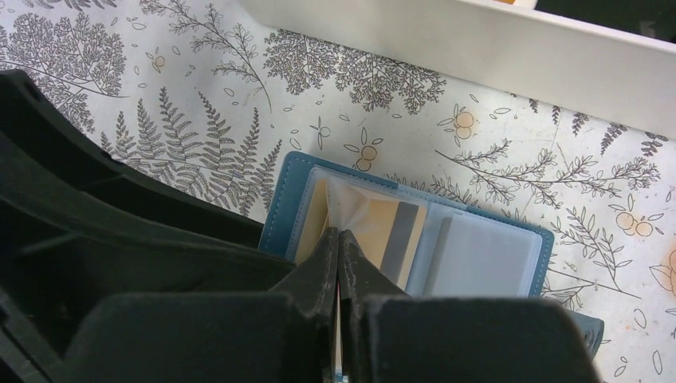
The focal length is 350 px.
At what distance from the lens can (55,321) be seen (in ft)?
0.320

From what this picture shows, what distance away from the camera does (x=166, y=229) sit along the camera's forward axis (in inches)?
4.52

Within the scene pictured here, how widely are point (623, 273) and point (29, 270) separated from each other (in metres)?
0.264

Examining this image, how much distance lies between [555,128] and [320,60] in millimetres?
148

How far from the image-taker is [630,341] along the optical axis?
191 millimetres

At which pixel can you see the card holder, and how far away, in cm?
[281,199], 15.8 cm

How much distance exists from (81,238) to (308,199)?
84mm

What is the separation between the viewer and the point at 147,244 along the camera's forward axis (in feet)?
0.351

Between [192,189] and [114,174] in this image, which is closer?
[114,174]

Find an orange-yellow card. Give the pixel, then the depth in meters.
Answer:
(383, 227), 0.162 meters

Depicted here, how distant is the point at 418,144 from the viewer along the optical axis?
0.212 m

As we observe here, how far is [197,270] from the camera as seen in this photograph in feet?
0.407

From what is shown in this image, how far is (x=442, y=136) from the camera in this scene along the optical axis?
8.26 inches

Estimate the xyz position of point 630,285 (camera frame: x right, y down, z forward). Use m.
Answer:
(0.162, 0.050, 0.191)

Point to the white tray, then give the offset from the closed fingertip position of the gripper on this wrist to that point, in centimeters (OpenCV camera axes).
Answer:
(478, 49), offset (6.6, -8.8, 1.3)

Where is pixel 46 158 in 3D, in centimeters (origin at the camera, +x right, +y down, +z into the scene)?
(-10.1, -1.3, 11.7)

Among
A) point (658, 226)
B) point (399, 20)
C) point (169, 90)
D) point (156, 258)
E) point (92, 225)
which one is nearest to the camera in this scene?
point (92, 225)

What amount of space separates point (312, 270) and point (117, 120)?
0.748ft

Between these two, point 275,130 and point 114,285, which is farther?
point 275,130

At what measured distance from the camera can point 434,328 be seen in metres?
0.032
